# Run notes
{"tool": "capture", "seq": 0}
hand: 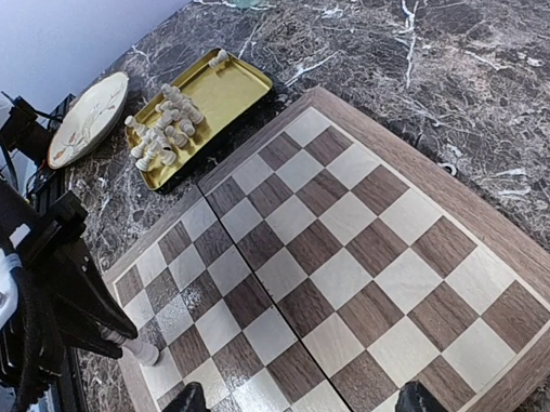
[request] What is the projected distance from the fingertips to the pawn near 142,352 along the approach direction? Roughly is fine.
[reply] 11 cm
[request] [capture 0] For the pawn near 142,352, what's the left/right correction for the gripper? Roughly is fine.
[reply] 12 cm to the left
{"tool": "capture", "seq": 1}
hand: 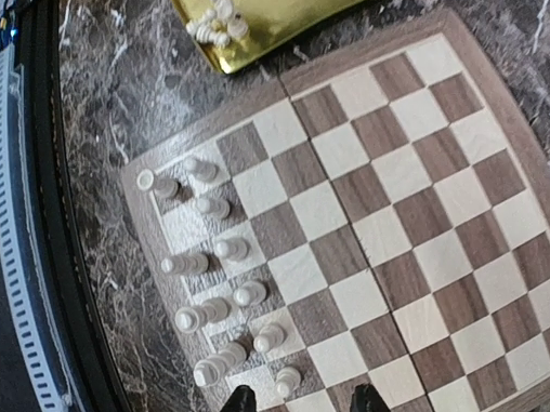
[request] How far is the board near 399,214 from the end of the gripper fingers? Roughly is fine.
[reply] 16 cm
